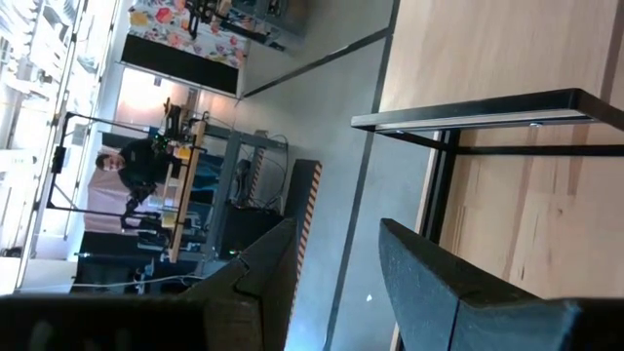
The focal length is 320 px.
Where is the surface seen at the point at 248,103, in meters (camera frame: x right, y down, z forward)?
(-1.028, -1.158, 4.920)

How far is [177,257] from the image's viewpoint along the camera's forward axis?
290.3cm

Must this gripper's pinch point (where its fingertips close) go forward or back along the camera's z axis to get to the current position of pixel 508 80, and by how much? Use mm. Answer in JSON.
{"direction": "forward", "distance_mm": 113}

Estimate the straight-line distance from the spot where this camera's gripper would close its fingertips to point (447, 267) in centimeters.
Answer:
4.4

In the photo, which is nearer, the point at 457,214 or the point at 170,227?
the point at 457,214

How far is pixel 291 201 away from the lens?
9.577 ft

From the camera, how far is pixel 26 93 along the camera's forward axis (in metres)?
3.616

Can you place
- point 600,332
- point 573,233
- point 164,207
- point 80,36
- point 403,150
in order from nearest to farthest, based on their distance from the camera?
point 600,332 → point 573,233 → point 403,150 → point 164,207 → point 80,36

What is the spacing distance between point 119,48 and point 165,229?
2.767 meters

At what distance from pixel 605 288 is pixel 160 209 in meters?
3.358

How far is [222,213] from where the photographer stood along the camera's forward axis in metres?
2.922

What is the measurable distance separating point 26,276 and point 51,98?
2064 mm

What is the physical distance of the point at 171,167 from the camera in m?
2.962

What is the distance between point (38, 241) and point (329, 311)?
3592 mm

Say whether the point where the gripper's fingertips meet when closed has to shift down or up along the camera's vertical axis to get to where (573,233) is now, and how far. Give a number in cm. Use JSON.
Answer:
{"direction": "down", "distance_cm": 3.3}

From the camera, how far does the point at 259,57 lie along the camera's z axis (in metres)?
4.887

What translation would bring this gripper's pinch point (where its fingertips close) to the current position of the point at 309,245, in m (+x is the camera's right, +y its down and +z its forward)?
(-0.046, 0.509, 2.379)

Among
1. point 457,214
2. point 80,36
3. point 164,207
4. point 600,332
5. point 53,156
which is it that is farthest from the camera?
point 80,36

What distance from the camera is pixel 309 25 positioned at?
3.345 metres

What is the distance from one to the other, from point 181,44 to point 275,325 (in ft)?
17.534

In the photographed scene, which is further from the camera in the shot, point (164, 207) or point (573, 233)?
point (164, 207)

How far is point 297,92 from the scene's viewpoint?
328.3 centimetres

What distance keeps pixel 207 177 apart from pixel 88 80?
2328 mm

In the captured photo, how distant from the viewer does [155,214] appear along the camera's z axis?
3214 mm

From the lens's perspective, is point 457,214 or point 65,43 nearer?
point 457,214

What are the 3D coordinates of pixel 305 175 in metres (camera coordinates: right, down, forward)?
(-0.074, -0.019, 2.755)

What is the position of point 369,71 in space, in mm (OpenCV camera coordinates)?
(389, -754, 2231)
